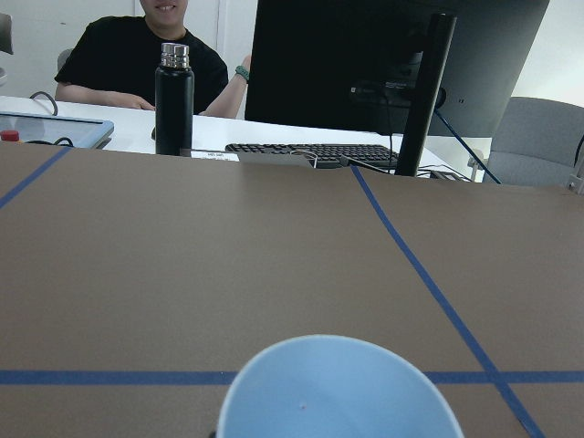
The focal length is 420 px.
For the log: distance between the spot at pixel x=133, y=33 and the person @ x=138, y=56? Answer: Just about 7.6 centimetres.
How far off is the spot at pixel x=137, y=290 from whoever took this picture? Answer: Estimated at 31.6 centimetres.
is the spot at pixel x=136, y=403 nearer to camera compared to the spot at pixel x=133, y=33 Answer: yes
Looking at this photo, what's the depth of the person @ x=138, y=56? Answer: About 133.4 centimetres.
Depth reading at the spot at pixel x=216, y=197? Answer: Looks like 48.6 centimetres.
What's the distance to the spot at pixel x=136, y=372 from the camera position? Answer: It's about 24.8 centimetres away.
